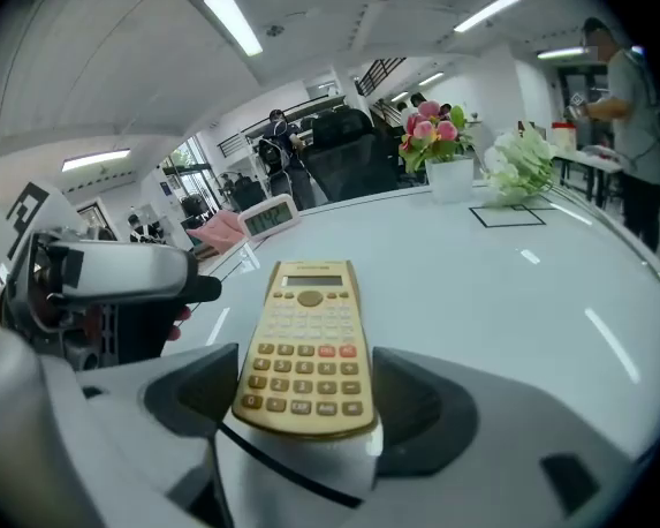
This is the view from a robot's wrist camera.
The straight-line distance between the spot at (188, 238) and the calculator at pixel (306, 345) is 5.204m.
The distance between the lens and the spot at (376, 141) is 0.853m.
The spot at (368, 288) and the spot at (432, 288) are 0.057m apart.
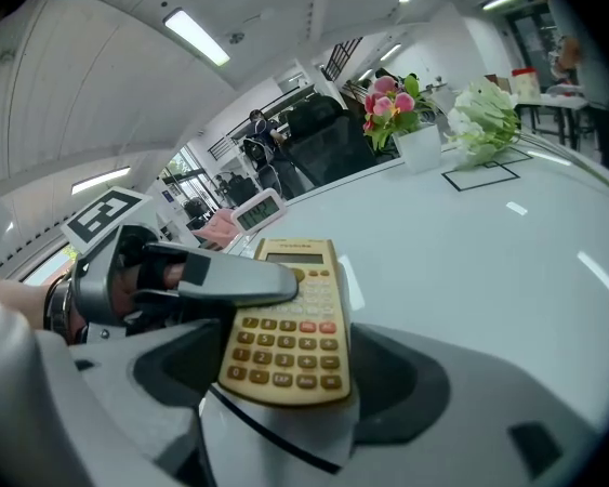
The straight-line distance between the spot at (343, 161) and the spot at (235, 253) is 0.830m.
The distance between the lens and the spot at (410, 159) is 0.230m.
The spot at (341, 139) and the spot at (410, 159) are 0.780m apart.
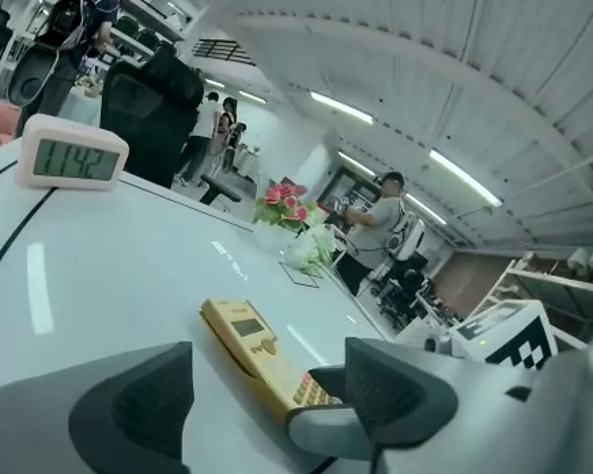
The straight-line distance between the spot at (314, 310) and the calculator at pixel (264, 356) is 0.210m.
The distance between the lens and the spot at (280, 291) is 0.332m.
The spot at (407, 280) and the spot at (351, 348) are 4.891m apart.
